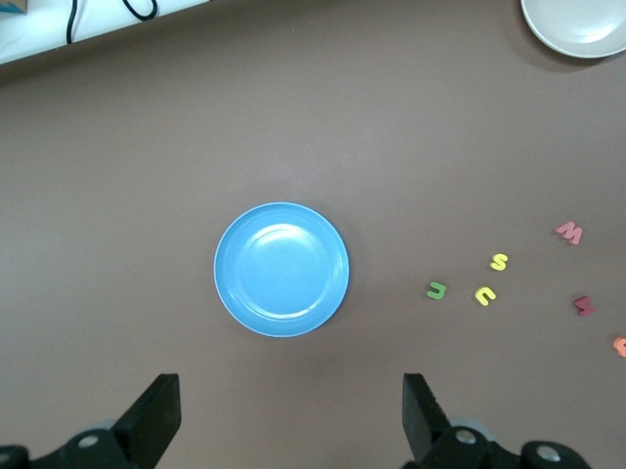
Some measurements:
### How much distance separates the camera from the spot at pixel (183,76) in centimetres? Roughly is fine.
57 cm

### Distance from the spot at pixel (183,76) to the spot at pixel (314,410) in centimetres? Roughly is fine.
55 cm

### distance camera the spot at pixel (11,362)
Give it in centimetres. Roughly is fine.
60 cm

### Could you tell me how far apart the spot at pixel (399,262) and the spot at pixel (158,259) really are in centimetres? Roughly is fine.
37 cm

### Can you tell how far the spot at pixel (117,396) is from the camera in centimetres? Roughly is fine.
60 cm

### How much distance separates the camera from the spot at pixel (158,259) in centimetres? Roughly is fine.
59 cm

